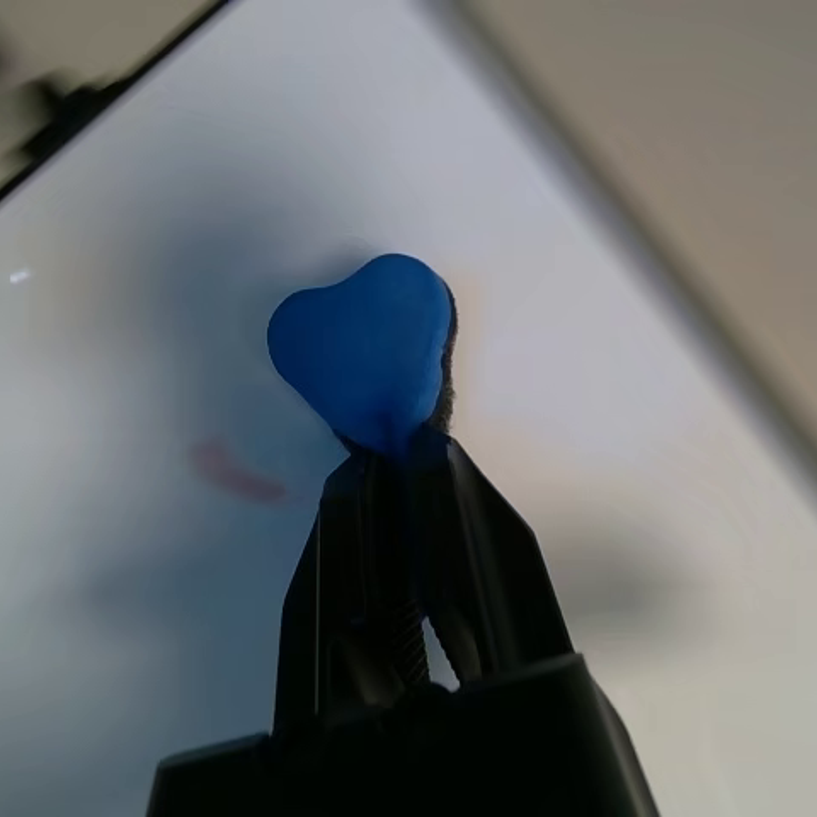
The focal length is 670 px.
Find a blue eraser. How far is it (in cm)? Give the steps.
Pixel: (359, 344)
Endpoints: (312, 408), (441, 279)
Size in pixels = √((441 − 312)² + (408 − 279)²) = 182 px
Physical size ≈ 3.7 cm
Distance from the camera = focal length × physical size / size in pixels = 670 × 3.7 / 182 = 13.6 cm
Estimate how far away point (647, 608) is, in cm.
17.0
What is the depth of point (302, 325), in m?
0.143
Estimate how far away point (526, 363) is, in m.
0.180
